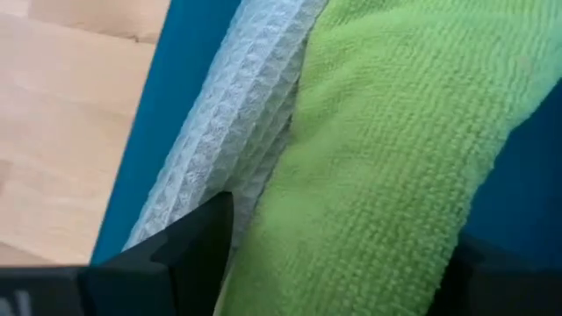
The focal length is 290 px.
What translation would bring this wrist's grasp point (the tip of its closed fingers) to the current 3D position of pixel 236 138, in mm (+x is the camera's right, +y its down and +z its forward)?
(-26, -25, -10)

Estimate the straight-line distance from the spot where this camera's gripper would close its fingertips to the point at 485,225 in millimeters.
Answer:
82

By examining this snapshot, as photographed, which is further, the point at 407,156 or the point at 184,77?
the point at 184,77

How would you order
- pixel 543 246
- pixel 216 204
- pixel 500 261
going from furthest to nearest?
pixel 543 246, pixel 216 204, pixel 500 261

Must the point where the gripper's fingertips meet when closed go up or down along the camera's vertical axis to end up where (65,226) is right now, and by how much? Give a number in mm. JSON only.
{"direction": "down", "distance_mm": 22}

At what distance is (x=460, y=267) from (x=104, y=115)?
0.629ft

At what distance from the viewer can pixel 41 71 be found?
18.7cm

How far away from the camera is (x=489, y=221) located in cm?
12.4

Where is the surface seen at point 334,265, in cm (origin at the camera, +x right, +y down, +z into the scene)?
(1.3, 2.6, 6.9)

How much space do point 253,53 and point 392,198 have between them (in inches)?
2.68

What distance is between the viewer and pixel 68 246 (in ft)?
0.550

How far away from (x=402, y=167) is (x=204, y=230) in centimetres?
5.2

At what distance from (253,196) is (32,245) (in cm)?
16.2

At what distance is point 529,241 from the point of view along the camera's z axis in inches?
4.75

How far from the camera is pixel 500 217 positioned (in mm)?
124

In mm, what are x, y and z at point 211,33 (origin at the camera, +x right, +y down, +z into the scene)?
(-31, -57, 130)

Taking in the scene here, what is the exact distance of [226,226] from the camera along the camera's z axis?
8.9 centimetres

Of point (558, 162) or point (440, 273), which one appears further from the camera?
point (558, 162)

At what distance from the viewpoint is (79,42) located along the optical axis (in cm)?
18.4

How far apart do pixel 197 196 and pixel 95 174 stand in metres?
0.110

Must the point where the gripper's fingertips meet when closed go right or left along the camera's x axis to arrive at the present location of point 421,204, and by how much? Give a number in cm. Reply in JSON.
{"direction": "right", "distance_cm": 2.3}

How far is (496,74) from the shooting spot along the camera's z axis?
68mm

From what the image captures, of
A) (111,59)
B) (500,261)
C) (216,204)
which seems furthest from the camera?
(111,59)

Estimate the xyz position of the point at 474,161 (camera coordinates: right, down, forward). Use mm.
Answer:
(45, 1, 65)

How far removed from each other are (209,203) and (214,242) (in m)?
0.015

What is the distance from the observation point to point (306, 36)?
10.1cm

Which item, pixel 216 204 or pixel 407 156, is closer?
pixel 407 156
